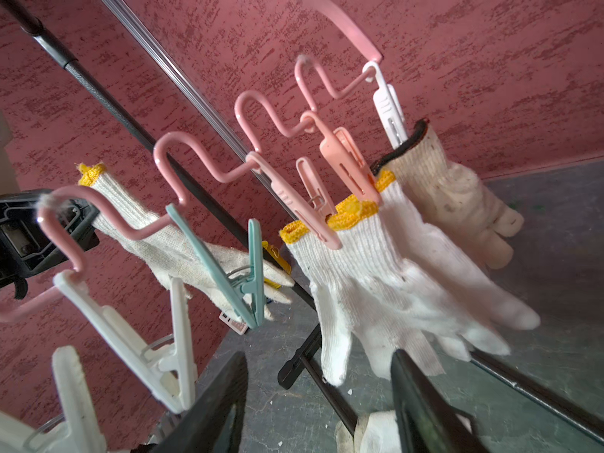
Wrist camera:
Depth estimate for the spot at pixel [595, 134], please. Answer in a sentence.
The range from the camera to the spot at pixel [595, 134] is 40.2 cm.
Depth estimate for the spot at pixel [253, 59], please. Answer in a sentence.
The range from the camera to the spot at pixel [253, 59] is 65.7 cm.
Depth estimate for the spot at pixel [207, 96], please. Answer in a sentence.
The range from the camera to the spot at pixel [207, 96] is 85.8 cm.
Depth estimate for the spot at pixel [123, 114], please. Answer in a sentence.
The range from the camera to the spot at pixel [123, 114] is 34.0 cm.
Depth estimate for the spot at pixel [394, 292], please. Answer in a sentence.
The range from the camera to the spot at pixel [394, 292] is 18.3 cm.
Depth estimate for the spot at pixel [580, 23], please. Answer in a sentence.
The range from the camera to the spot at pixel [580, 23] is 32.7 cm.
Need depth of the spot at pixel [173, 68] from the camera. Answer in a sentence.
The photo places the spot at pixel [173, 68] at a depth of 82.3 cm.
